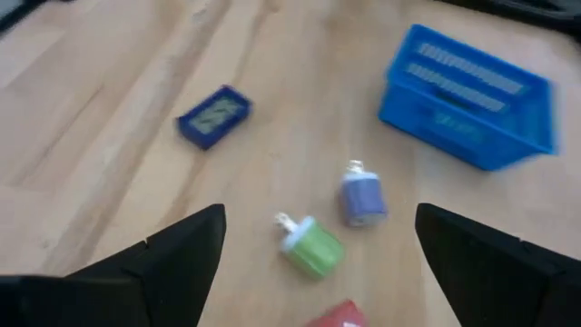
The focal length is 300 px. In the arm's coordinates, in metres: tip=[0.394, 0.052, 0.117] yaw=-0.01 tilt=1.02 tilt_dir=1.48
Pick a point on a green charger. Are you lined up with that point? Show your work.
Green charger: pixel (311, 248)
Where the gripper would land if it went straight down: (283, 293)
Error right in the image ≈ 0.014 m
Error up in the image ≈ 0.021 m
Image right, in the arm's axes = (cos(yaw), sin(yaw)) = (cos(-0.01), sin(-0.01)) = (1.000, -0.010)
Image up, in the arm's axes = (-sin(yaw), cos(yaw)) = (0.010, 1.000)
Move = error right × image right + error up × image up = 0.014 × (1.000, -0.010) + 0.021 × (0.010, 1.000) = (0.014, 0.021) m
Goal = tip + move = (0.394, 0.052) + (0.014, 0.021) = (0.408, 0.073) m
Length of the move = √(0.014² + 0.021²) = 0.025 m
Lined up (within 0.02 m)? 0.025 ≥ 0.02, so no
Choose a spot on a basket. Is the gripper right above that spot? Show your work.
Basket: pixel (468, 103)
Where the gripper would land if it went straight down: (283, 293)
Error right in the image ≈ 0.205 m
Error up in the image ≈ 0.209 m
Image right, in the arm's axes = (cos(yaw), sin(yaw)) = (cos(-0.01), sin(-0.01)) = (1.000, -0.010)
Image up, in the arm's axes = (-sin(yaw), cos(yaw)) = (0.010, 1.000)
Move = error right × image right + error up × image up = 0.205 × (1.000, -0.010) + 0.209 × (0.010, 1.000) = (0.207, 0.207) m
Goal = tip + move = (0.394, 0.052) + (0.207, 0.207) = (0.601, 0.259) m
Length of the move = √(0.207² + 0.207²) = 0.293 m
Lined up (within 0.02 m)? 0.293 ≥ 0.02, so no
